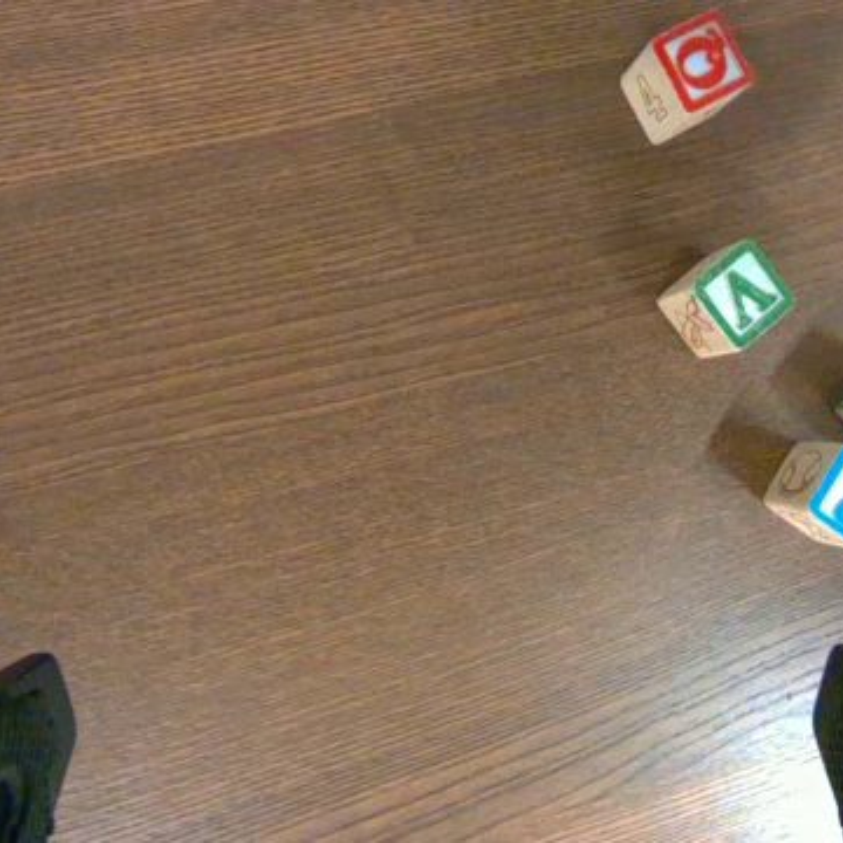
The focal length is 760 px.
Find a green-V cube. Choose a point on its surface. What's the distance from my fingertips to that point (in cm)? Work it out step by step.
Where the fingertips would meet: pixel (442, 692), depth ≈ 9.5 cm
Green-V cube: pixel (724, 303), depth ≈ 26.8 cm
Forward = object depth − fingertip depth = 26.8 − 9.5 = 17.3 cm
Right of the fingertips ≈ 9.8 cm
Down from the fingertips ≈ -7.6 cm
Distance = √(forward² + right² + down²) = √(17.3² + 9.8² + (-7.6)²) = 21.3 cm
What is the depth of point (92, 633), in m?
0.266
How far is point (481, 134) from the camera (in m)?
0.289
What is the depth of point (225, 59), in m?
0.277
